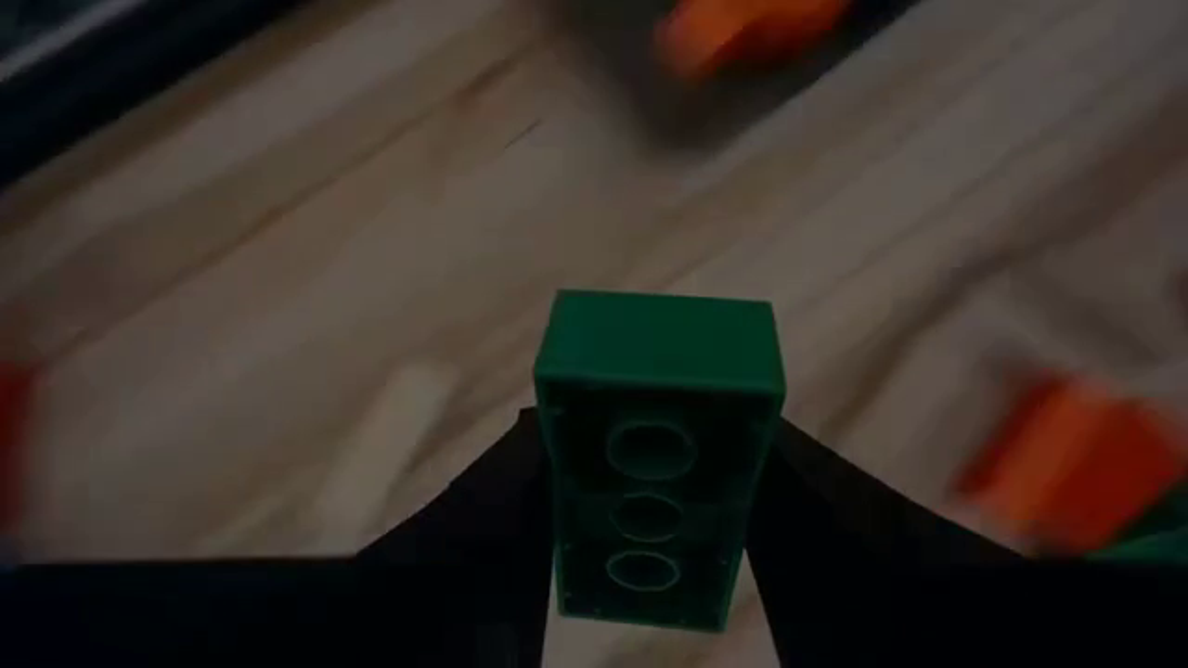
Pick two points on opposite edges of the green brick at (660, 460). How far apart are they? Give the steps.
Actual size ≈ 2.9 cm
Edge pixels: (550, 453), (759, 467)
Size in pixels = sqrt((759 - 550)^2 + (467 - 453)^2) = 209 px
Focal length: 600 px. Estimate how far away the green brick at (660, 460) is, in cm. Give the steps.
Distance from the camera = focal length * actual size / size in pixels = 600 * 2.9 / 209 = 8.3 cm
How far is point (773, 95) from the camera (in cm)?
26.0
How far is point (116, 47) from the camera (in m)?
0.22
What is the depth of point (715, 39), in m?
0.22
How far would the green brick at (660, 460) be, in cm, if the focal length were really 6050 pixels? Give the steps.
Distance from the camera = focal length * actual size / size in pixels = 6050 * 2.9 / 209 = 83.9 cm
